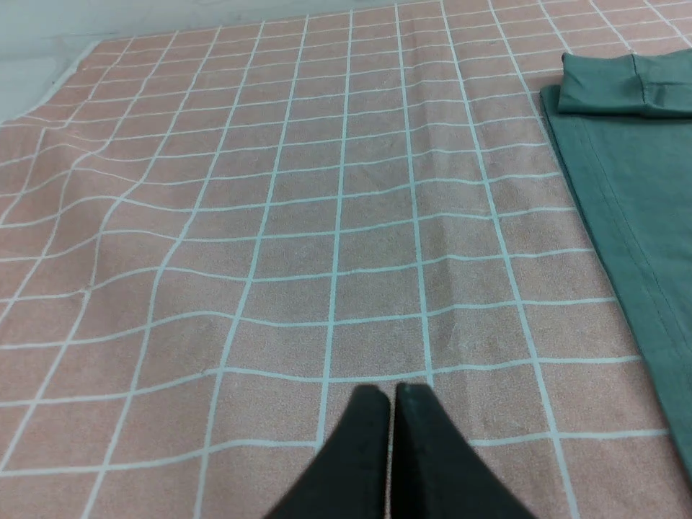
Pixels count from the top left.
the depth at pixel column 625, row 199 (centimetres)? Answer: 37.3 centimeters
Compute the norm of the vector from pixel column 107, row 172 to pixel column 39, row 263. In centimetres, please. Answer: 9.4 centimeters
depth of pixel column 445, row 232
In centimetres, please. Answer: 37.0 centimeters
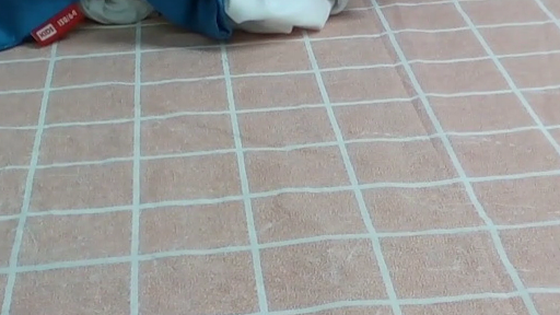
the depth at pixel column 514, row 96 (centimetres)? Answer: 51.3 centimeters
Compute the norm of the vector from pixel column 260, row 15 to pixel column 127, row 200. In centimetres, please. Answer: 16.5 centimeters
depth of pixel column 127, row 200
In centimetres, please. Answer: 43.1 centimeters
